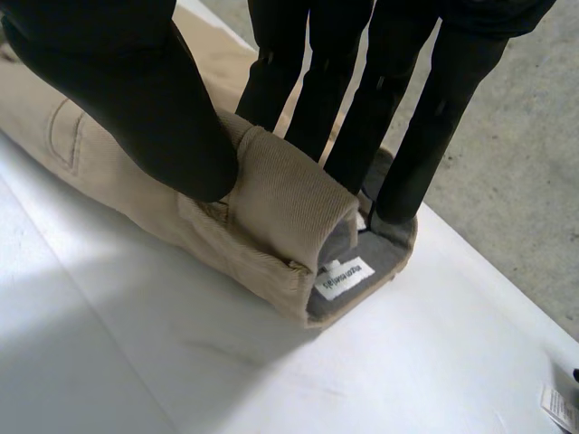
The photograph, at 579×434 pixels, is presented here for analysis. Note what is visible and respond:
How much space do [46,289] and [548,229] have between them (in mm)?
608

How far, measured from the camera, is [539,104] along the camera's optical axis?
496 millimetres

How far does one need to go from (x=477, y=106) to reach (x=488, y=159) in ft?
0.271

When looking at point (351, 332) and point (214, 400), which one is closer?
point (214, 400)

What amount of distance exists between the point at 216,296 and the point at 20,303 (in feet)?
0.334

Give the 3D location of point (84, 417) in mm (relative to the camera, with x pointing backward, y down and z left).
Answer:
(-152, 88, 87)

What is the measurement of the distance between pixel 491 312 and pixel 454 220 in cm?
20.0

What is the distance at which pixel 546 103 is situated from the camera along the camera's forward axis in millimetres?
491

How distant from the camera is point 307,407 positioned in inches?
8.21

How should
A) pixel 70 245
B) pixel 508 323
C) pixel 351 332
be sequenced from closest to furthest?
pixel 70 245, pixel 351 332, pixel 508 323

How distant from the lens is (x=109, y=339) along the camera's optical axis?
0.178 metres

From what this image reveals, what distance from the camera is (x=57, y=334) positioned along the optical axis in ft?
0.549

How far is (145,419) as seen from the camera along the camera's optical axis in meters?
0.163

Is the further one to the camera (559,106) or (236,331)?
(559,106)

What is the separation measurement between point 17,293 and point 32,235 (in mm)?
35

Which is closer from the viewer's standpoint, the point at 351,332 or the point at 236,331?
the point at 236,331

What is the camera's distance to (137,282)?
205 mm

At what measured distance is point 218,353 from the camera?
0.203m

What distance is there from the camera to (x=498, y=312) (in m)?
0.428

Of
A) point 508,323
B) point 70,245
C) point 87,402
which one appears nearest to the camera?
point 87,402

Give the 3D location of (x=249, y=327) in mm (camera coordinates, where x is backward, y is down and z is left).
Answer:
(-224, 72, 23)

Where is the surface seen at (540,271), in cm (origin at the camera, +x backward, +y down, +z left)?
(-53.2, 8.7, -38.3)

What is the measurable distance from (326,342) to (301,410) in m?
0.055
